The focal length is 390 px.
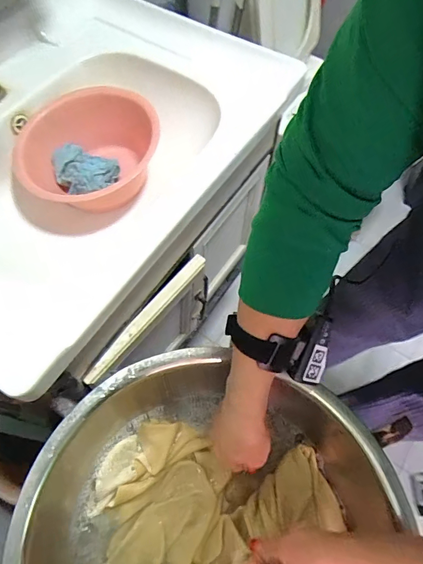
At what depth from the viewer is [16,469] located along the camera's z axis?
2.339 ft

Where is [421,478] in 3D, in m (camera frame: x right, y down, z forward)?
(0.169, 0.159, 0.329)

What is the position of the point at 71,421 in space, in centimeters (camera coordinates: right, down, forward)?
(-14.9, 14.8, 41.0)

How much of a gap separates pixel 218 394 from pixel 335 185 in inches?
13.02

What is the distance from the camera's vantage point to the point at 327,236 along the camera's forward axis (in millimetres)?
301

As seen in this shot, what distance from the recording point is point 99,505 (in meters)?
0.448

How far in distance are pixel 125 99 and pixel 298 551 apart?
2.101ft

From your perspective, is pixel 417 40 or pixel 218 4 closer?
pixel 417 40

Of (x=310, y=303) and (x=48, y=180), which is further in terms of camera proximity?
(x=48, y=180)

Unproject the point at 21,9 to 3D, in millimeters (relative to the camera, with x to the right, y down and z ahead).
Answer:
(-315, -451, 634)

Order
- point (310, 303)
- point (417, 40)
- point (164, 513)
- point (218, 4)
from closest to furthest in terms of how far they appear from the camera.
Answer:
point (417, 40) < point (310, 303) < point (164, 513) < point (218, 4)

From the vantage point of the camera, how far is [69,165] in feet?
2.106

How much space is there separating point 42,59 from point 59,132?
6.19 inches

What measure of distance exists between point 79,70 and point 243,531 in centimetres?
68.6

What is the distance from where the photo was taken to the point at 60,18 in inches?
25.41

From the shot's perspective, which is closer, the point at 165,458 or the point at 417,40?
the point at 417,40

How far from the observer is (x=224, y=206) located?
2.087ft

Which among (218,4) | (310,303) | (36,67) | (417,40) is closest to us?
(417,40)

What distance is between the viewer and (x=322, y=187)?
0.268 m

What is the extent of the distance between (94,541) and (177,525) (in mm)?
93

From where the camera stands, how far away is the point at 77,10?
0.643m

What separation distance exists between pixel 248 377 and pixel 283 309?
0.077 meters

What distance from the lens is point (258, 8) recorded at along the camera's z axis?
0.868 meters
